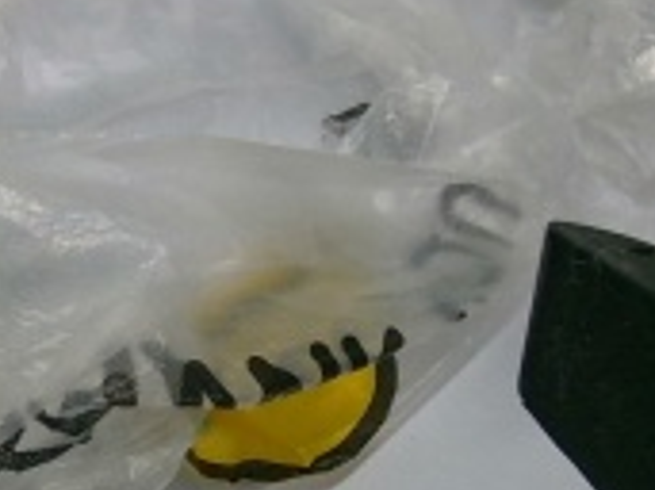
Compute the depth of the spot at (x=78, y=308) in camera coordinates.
14.3 centimetres
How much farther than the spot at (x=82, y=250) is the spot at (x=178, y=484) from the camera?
5.2 centimetres
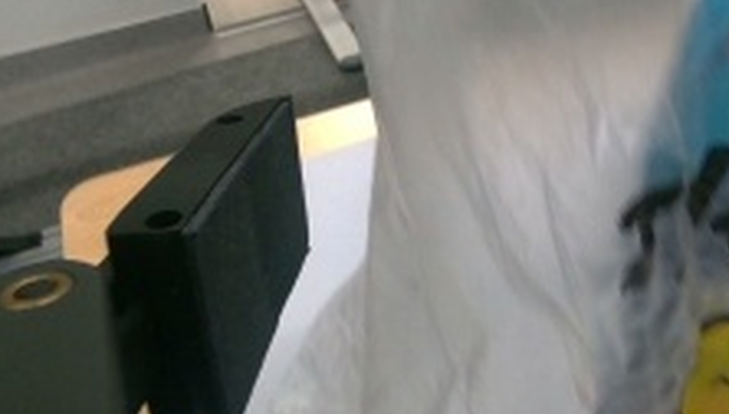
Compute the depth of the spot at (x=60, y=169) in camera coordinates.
151.0 centimetres
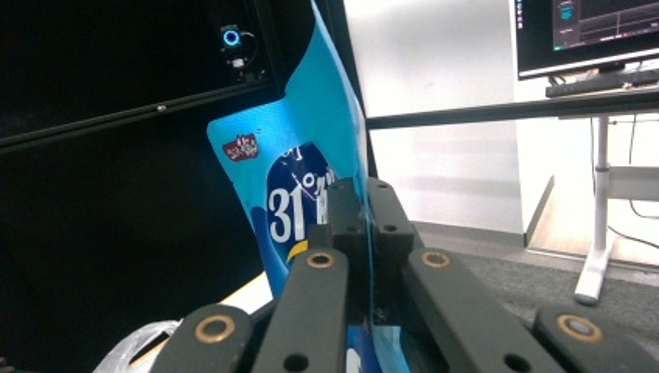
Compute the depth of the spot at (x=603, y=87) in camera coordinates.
124.7 centimetres
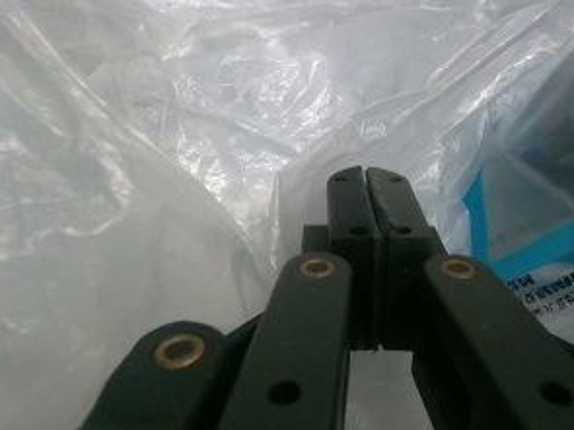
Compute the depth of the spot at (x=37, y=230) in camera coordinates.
15.5 centimetres
